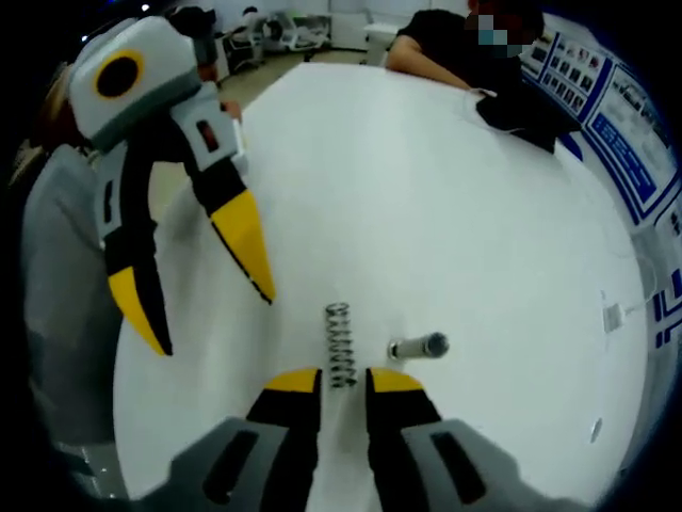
How far back from the lens is pixel <179, 347> in mm? Reply in plain English.
Answer: About 124 mm.
How far back from the lens is pixel <165, 288> in mm? Reply in plain English.
Answer: About 141 mm.
How far back from the lens is pixel <281, 286> in mm? Reply in plain English.
Answer: About 149 mm.
How far back from the lens is pixel <425, 203> in mm? Reply in plain English.
Answer: About 186 mm.
How far back from the lens is pixel <304, 154> in mm? Reply in plain English.
Answer: About 206 mm.
How far back from the lens is pixel <212, 417> in mm? Reply in plain English.
Answer: About 106 mm.
